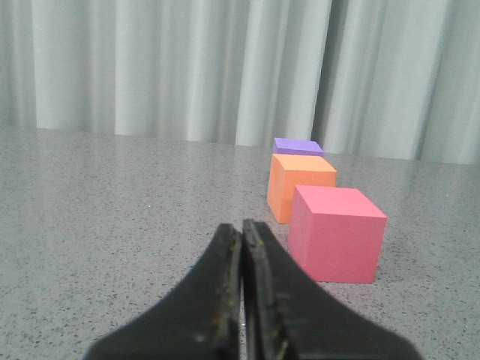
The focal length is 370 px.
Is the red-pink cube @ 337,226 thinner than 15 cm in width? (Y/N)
Y.

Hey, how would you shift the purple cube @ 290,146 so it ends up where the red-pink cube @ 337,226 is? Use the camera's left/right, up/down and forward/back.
Right 0.9 cm; down 7.1 cm; back 20.0 cm.

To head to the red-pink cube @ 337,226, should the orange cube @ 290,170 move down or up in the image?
Down.

